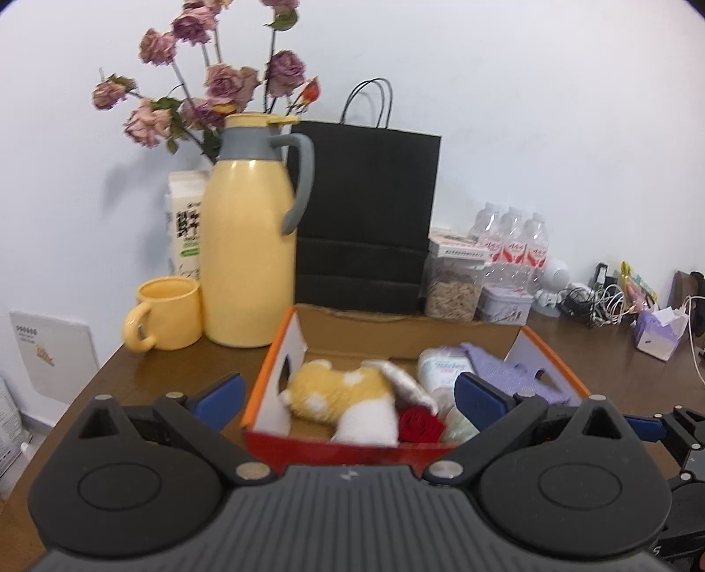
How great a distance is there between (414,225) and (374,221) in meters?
0.069

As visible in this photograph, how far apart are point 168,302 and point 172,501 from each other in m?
0.395

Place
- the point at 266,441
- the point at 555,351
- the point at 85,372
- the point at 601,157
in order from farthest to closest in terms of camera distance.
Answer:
the point at 85,372, the point at 601,157, the point at 555,351, the point at 266,441

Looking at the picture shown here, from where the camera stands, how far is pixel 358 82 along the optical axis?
1.810 feet

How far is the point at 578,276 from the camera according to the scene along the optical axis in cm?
73.0

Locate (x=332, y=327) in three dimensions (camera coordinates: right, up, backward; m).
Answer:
(-0.023, -0.043, -0.427)

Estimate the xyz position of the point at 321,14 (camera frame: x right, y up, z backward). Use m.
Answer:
(-0.059, 0.572, -0.488)

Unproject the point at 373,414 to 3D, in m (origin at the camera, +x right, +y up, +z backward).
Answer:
(0.020, -0.105, -0.273)

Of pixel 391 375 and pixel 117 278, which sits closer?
pixel 391 375

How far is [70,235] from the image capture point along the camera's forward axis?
599 millimetres

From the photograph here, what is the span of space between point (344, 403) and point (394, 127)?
0.534 metres

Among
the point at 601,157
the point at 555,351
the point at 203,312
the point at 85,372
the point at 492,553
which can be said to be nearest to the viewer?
the point at 492,553

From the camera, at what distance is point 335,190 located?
1.730ft

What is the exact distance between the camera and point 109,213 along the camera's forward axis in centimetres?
59.5

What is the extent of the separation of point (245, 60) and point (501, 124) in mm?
555

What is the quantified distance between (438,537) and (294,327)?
0.368 metres

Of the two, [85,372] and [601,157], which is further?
[85,372]

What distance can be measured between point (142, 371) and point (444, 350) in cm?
38.4

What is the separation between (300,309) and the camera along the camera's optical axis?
418 millimetres

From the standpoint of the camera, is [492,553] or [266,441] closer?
[492,553]

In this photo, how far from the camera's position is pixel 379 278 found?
57.4cm

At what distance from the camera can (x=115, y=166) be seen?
56.0 centimetres

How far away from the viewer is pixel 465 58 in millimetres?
534
